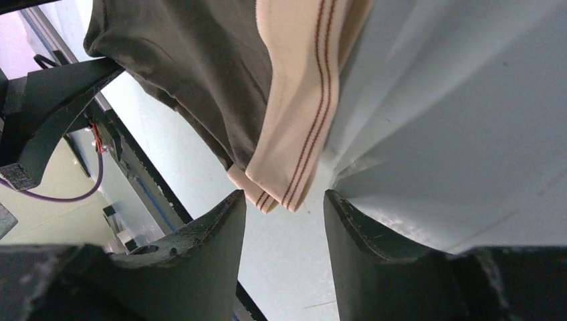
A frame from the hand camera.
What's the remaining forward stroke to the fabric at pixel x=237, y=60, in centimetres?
5.0
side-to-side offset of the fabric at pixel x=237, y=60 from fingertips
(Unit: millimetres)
left: 24
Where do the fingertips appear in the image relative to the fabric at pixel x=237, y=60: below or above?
below
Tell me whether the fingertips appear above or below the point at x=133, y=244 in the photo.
above
